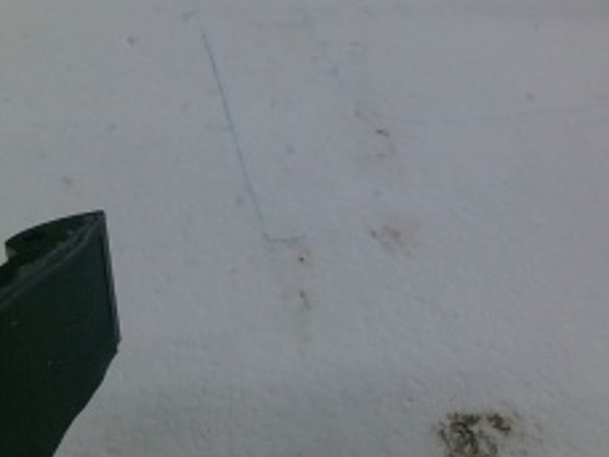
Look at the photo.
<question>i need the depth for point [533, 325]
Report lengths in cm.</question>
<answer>approx. 18.8 cm</answer>
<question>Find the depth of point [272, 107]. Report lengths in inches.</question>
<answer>approx. 9.7 in</answer>
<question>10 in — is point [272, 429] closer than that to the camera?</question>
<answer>yes</answer>
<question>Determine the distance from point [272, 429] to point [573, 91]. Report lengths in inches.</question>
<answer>approx. 8.9 in</answer>
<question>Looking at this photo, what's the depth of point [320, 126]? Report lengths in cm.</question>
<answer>approx. 24.0 cm</answer>
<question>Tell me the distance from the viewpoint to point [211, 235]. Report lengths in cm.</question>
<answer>approx. 19.8 cm</answer>
